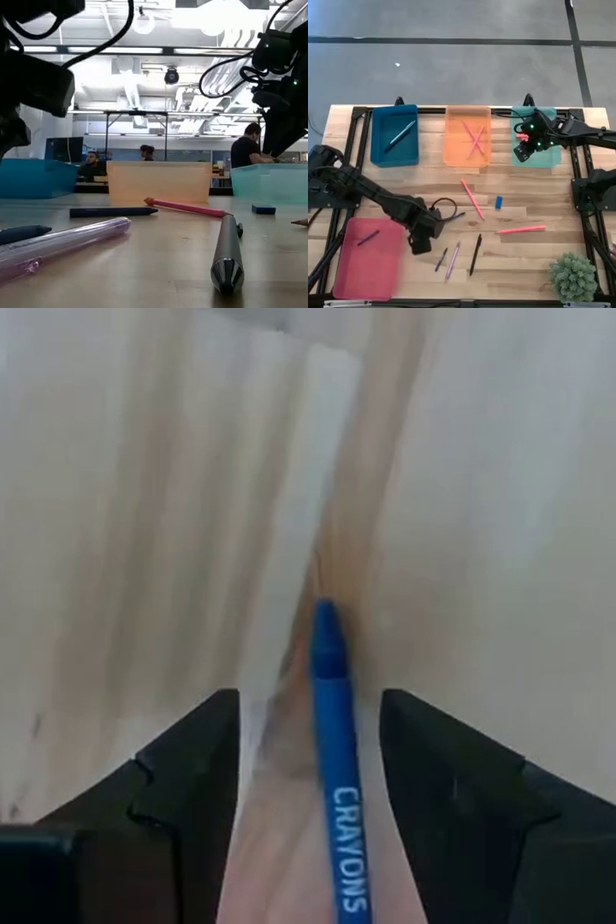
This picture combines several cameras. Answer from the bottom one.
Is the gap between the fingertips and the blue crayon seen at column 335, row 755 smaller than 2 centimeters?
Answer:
yep
